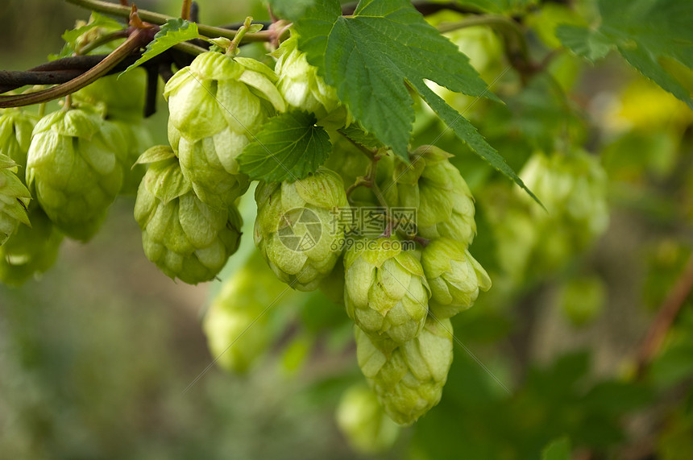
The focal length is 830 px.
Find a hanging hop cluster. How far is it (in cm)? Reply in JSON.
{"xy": [181, 222], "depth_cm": 21.8}
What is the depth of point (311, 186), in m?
0.204
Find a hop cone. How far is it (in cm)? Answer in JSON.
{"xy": [218, 119], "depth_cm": 19.5}
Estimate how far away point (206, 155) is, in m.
0.197
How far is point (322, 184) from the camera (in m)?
0.206
